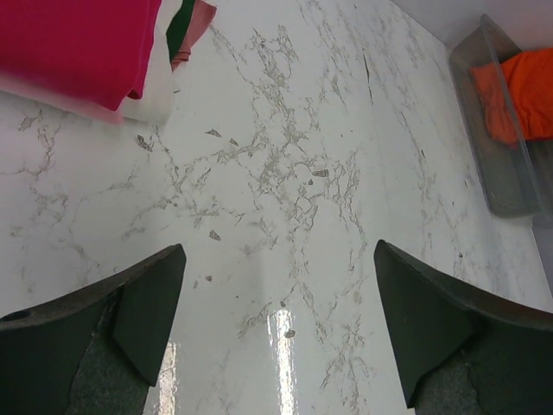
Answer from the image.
Measured in 3D, the distance from pixel (x=84, y=385) to pixel (x=115, y=122) is 16.8 cm.
The distance from the camera to pixel (x=485, y=82) is 63.8 cm.
Of pixel (x=376, y=199) and pixel (x=235, y=276), the one nearer the lens is pixel (x=235, y=276).
